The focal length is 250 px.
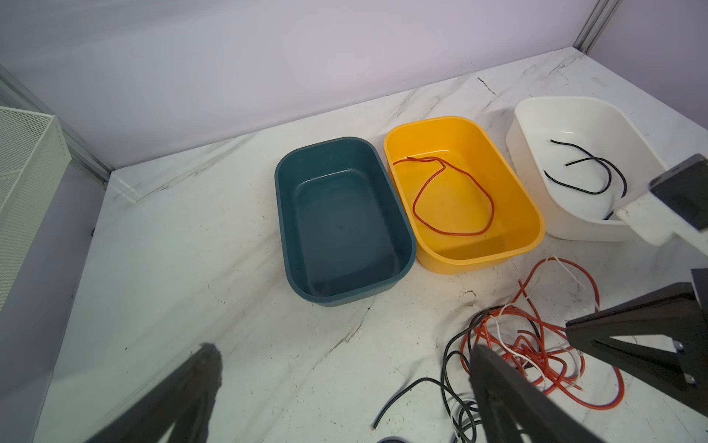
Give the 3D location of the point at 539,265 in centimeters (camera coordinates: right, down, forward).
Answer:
(26.6, 6.2, 34.6)

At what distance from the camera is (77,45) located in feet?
1.280

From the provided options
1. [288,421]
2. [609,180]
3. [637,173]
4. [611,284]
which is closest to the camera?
[288,421]

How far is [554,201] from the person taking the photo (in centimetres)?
32.2

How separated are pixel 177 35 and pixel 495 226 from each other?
0.590 m

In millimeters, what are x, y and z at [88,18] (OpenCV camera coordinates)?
(-387, -279, 371)

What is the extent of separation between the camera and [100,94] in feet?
1.461

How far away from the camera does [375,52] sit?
52.7cm

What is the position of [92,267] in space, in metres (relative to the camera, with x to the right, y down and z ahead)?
(-0.413, 0.074, 0.403)

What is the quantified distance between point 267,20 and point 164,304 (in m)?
0.462

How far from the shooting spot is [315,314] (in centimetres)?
33.6

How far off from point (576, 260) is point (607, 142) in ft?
0.716

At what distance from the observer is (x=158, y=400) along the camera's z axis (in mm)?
64

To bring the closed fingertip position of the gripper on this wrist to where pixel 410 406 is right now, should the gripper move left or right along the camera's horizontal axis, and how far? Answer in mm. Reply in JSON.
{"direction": "right", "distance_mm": 70}

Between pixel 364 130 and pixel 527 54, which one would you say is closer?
pixel 364 130

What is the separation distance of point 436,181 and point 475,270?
0.153 meters

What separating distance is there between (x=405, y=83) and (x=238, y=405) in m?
0.652

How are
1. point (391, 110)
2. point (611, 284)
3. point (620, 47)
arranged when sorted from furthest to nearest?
point (620, 47), point (391, 110), point (611, 284)

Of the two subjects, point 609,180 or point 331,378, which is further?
point 609,180

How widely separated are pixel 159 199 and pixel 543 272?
0.641 m

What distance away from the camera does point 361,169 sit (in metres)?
0.444

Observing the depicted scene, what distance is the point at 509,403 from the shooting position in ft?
0.251

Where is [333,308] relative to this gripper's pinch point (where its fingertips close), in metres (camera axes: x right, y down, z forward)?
(-0.018, 0.063, 0.244)

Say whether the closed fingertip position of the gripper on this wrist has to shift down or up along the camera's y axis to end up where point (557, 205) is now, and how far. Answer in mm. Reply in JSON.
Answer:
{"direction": "up", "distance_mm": 66}

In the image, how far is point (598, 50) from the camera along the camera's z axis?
63.3cm

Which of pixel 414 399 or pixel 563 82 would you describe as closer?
pixel 414 399

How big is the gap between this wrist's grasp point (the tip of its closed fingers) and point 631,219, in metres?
0.197
